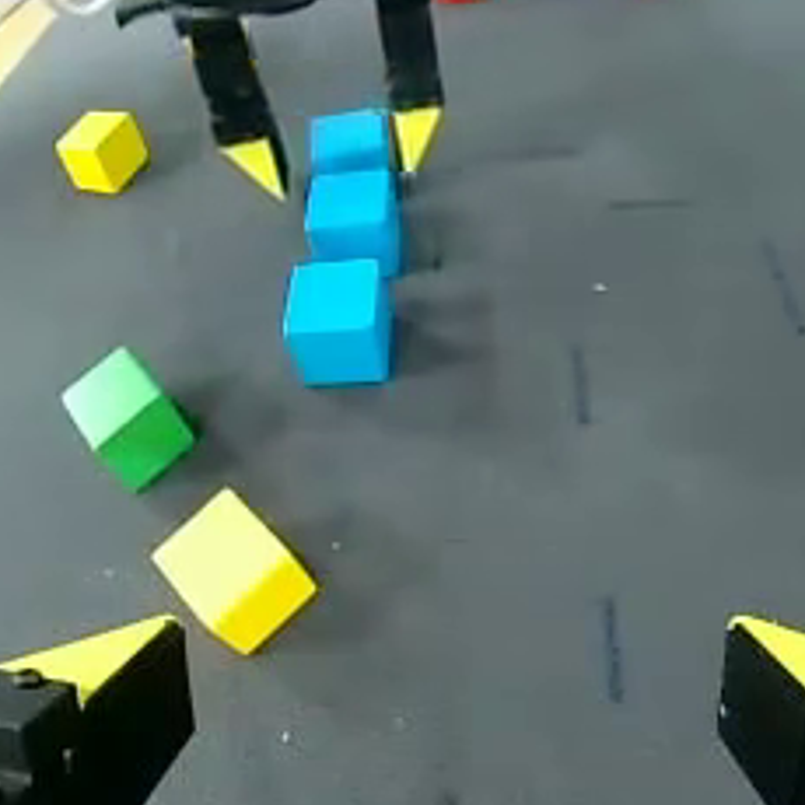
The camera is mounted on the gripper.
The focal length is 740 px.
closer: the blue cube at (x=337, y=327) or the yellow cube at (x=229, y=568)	yellow cube
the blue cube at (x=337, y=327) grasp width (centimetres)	3
